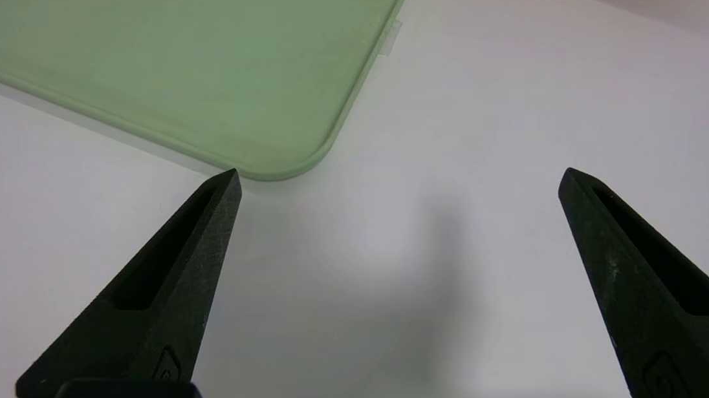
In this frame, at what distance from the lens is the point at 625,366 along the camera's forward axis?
0.085 m

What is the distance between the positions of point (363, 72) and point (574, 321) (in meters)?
0.167

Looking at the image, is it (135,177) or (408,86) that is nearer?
(135,177)

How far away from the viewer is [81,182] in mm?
200

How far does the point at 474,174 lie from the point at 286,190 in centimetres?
9.7

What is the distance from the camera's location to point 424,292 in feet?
0.620

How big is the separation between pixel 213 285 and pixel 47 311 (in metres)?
0.121

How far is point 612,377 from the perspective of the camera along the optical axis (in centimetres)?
17.9

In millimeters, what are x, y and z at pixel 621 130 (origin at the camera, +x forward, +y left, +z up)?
(239, -155, 40)

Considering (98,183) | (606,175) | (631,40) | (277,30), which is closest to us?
(98,183)

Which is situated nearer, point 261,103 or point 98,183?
point 98,183

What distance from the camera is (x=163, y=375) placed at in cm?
7.3

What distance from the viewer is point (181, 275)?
0.268 ft

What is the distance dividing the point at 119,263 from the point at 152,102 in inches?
3.40

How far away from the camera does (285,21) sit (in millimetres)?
252

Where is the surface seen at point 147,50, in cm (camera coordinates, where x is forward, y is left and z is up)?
(23.5, 11.5, 8.3)

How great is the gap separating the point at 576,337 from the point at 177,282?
0.578 feet

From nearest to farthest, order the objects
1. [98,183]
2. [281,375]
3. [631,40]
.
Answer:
[281,375] < [98,183] < [631,40]

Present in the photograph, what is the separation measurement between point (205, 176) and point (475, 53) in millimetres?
174

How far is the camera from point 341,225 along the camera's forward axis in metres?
0.200

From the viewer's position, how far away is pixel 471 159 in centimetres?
22.2

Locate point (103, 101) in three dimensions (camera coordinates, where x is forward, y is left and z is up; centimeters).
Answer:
(21.8, 12.9, 5.0)

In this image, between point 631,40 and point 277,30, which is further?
point 631,40
